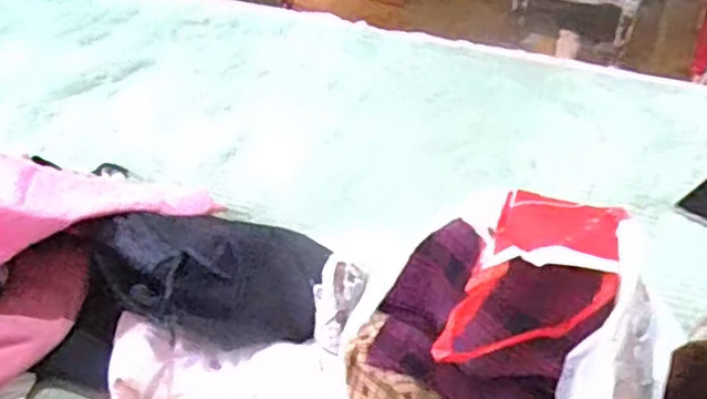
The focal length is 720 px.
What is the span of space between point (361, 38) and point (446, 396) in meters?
1.020

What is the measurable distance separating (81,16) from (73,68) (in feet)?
0.771

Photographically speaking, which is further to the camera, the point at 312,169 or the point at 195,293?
the point at 312,169

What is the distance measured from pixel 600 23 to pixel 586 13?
62 millimetres

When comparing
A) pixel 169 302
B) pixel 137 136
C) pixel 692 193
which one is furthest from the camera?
pixel 137 136

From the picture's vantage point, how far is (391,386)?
591 millimetres

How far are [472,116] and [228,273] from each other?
57.7cm

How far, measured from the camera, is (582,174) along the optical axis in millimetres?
1040

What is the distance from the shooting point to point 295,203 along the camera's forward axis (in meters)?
1.015

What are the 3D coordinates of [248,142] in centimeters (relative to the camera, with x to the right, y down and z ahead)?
(-16.7, -8.9, 115.0)

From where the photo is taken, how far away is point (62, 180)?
80.4 centimetres

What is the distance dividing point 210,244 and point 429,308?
0.823 feet

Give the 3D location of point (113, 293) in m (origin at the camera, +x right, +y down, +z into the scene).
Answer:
(-0.259, 0.101, 0.765)

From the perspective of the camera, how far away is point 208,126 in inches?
46.84

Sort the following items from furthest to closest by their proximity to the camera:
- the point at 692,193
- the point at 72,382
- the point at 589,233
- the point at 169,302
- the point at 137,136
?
the point at 137,136 > the point at 692,193 > the point at 72,382 > the point at 169,302 > the point at 589,233

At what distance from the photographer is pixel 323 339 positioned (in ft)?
2.170

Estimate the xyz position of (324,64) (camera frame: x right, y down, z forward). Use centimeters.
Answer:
(-5.4, -24.4, 134.5)

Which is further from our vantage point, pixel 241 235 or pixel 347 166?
pixel 347 166

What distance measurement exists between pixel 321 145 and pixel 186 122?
9.60 inches

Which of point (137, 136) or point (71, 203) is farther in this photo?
point (137, 136)

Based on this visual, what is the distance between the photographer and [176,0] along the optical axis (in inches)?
67.67

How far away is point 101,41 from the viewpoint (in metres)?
1.404

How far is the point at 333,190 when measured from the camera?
1048 mm
